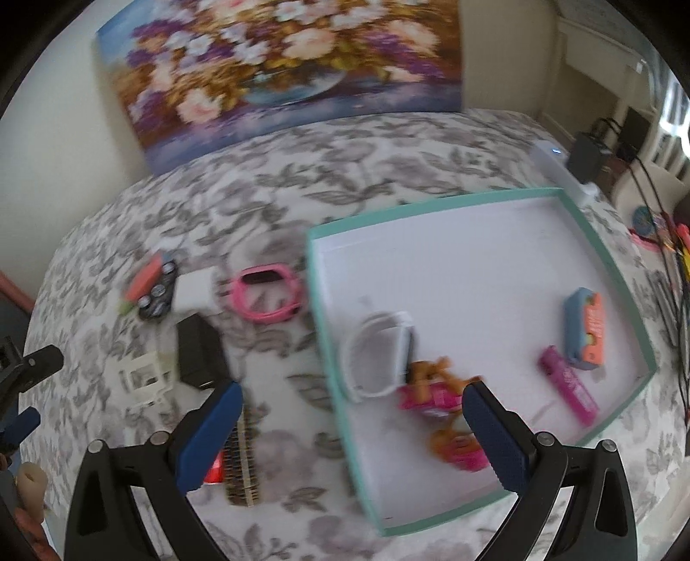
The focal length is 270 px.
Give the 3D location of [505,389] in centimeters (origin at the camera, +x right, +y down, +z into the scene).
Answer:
(11.3, 6.2, 16.2)

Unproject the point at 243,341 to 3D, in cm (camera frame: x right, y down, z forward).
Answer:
(-8.7, 3.1, 20.4)

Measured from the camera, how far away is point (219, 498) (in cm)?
14.7

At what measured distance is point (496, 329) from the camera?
18.2cm

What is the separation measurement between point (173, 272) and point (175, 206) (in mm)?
161

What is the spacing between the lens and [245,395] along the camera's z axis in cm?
18.5

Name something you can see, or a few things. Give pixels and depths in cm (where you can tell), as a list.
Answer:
- teal tray [604, 242]
- comb [244, 458]: 15.9 cm

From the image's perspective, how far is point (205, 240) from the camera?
26.2 centimetres

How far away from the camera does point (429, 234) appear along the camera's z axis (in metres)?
0.225

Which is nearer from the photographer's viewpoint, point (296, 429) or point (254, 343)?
point (296, 429)

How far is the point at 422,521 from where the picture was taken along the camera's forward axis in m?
0.116

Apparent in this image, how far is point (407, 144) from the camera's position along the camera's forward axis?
11.71 inches

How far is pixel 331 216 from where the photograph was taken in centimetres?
25.1

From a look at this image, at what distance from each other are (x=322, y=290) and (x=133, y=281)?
0.261 meters

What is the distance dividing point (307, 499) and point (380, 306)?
155 mm

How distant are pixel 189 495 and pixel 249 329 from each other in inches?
6.27

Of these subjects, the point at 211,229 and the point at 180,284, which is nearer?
the point at 180,284

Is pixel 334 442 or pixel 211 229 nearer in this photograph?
pixel 334 442
